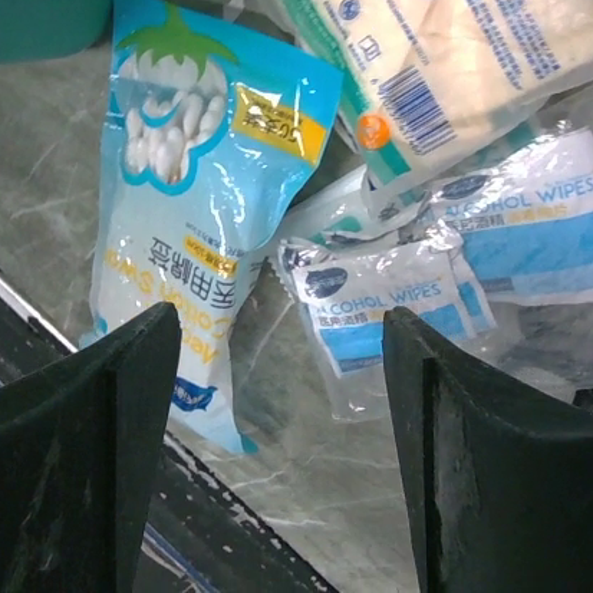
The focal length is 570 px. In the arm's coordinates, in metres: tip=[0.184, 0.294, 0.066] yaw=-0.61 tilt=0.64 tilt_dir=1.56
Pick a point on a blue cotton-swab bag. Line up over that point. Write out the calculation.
Blue cotton-swab bag: pixel (198, 178)
Where the gripper would land: (332, 263)
Gap right in the image: about -0.045 m
Gap up in the image: about 0.024 m
Image right, in the arm's axes = (cos(yaw), sin(yaw)) = (cos(-0.61), sin(-0.61)) = (0.820, -0.573)
Image up, in the arm's axes = (-sin(yaw), cos(yaw)) = (0.573, 0.820)
Move = gap right * image right + gap up * image up = -0.045 * (0.820, -0.573) + 0.024 * (0.573, 0.820) = (-0.023, 0.045) m
Goal = tip + move = (0.184, 0.294) + (-0.023, 0.045) = (0.161, 0.339) m
Distance to move = sqrt((-0.023)^2 + 0.045^2) = 0.051 m
Lined up to begin with (within 0.02 m)? 0.051 >= 0.02, so no
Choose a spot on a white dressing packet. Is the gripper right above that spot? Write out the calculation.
White dressing packet: pixel (478, 5)
Where the gripper would land: (332, 263)
Gap right in the image: about 0.036 m
Gap up in the image: about 0.075 m
Image right, in the arm's axes = (cos(yaw), sin(yaw)) = (cos(-0.61), sin(-0.61)) = (0.820, -0.573)
Image up, in the arm's axes = (-sin(yaw), cos(yaw)) = (0.573, 0.820)
Move = gap right * image right + gap up * image up = 0.036 * (0.820, -0.573) + 0.075 * (0.573, 0.820) = (0.072, 0.041) m
Goal = tip + move = (0.184, 0.294) + (0.072, 0.041) = (0.256, 0.335) m
Distance to move = sqrt(0.072^2 + 0.041^2) = 0.083 m
Lined up (within 0.02 m)? 0.083 >= 0.02, so no
